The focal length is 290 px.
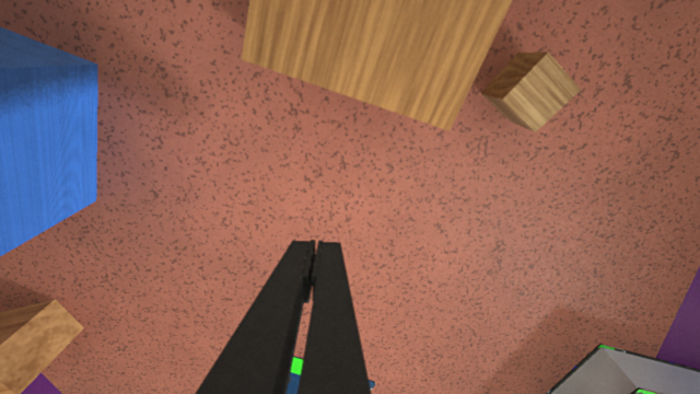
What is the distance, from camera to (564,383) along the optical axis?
0.188 m

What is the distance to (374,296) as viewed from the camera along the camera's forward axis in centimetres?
15.7

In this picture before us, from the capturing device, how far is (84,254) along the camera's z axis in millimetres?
144

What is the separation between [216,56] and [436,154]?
0.093 m

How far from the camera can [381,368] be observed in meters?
0.184

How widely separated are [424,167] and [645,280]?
139 millimetres

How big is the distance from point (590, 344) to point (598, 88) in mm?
154

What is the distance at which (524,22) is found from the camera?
0.328 ft

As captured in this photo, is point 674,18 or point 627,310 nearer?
point 674,18

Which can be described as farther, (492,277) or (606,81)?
(492,277)

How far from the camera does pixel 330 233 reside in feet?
0.455

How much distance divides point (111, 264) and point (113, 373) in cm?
9.4

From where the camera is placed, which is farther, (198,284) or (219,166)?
(198,284)

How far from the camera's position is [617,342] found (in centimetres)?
17.3

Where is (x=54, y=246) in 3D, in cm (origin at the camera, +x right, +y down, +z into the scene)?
(-14.5, 2.4, 14.2)

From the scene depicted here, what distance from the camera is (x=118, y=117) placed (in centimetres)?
11.4

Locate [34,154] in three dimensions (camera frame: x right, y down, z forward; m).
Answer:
(-0.102, -0.014, 0.094)
